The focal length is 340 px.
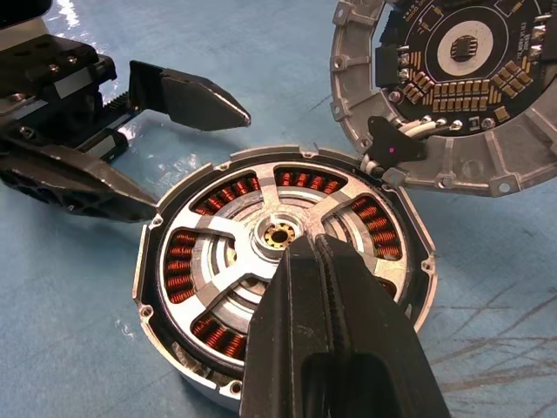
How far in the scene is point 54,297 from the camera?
145 millimetres

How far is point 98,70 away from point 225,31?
6.85 inches

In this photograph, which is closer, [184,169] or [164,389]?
[164,389]

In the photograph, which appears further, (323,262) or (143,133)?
(143,133)

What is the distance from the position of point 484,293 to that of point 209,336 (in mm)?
105

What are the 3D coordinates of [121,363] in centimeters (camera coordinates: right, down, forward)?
(-5.6, 5.7, 12.6)

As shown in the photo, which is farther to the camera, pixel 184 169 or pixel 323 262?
pixel 184 169

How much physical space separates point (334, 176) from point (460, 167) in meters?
0.043

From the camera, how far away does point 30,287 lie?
5.84 inches

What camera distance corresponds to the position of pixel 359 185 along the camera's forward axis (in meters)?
0.125

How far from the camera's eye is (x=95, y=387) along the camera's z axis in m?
0.121

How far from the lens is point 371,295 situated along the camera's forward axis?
69 millimetres

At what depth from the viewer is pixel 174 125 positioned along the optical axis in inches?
8.61

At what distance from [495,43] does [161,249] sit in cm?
12.5

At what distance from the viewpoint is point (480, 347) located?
0.119 metres

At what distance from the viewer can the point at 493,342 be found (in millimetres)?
120

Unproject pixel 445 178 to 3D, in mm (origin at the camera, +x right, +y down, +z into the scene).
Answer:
(59, -10, 117)
